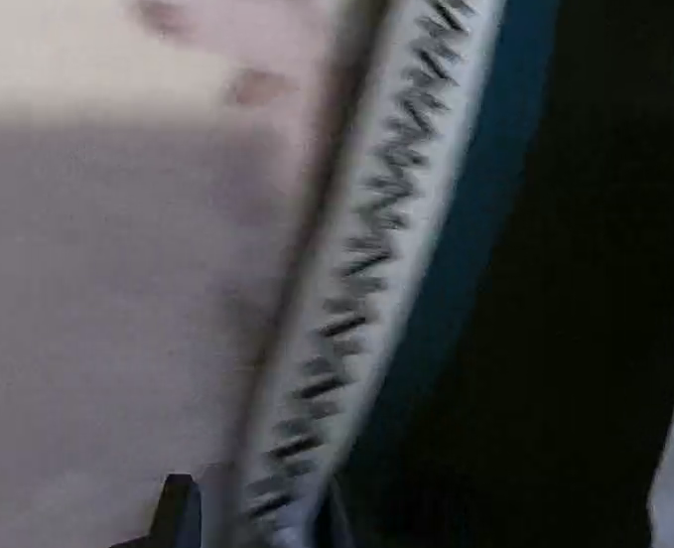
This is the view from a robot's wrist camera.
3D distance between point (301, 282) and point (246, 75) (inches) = 1.9
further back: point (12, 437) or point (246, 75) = point (246, 75)
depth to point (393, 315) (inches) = 4.7
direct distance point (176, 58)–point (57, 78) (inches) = 1.1
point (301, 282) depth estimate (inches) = 5.3
